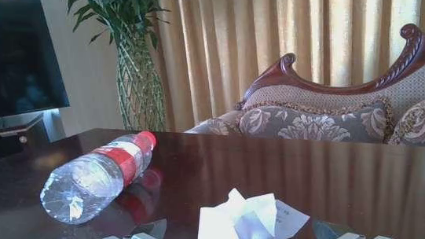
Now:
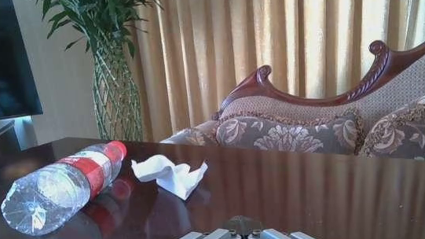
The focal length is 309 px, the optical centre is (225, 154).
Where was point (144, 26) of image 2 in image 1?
[165, 16]
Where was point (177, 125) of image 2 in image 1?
[199, 115]
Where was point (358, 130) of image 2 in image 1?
[387, 119]
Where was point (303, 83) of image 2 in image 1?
[328, 71]
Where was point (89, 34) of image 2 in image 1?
[113, 26]
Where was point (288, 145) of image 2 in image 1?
[313, 134]
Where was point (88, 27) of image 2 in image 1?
[111, 20]
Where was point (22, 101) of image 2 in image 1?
[49, 94]
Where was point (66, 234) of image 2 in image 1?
[101, 223]
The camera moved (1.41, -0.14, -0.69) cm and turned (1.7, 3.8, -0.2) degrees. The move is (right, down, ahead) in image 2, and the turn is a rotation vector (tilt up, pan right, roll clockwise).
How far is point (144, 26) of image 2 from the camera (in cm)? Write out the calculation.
Match in image 1: (165, 16)
Lens distortion: small
Without the rotation = (165, 16) rotated by (-1.7, -3.8, 0.2) degrees = (145, 25)
Shift in x = 145 − 144 = 1 px, too small to triangulate
Depth by eye ≈ 253.2 cm
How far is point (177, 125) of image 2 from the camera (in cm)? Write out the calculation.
Match in image 1: (199, 115)
Lens distortion: small
Without the rotation = (199, 115) rotated by (-1.7, -3.8, 0.2) degrees = (178, 124)
Shift in x = 178 − 177 = 1 px, too small to triangulate
Depth by eye ≈ 268.0 cm
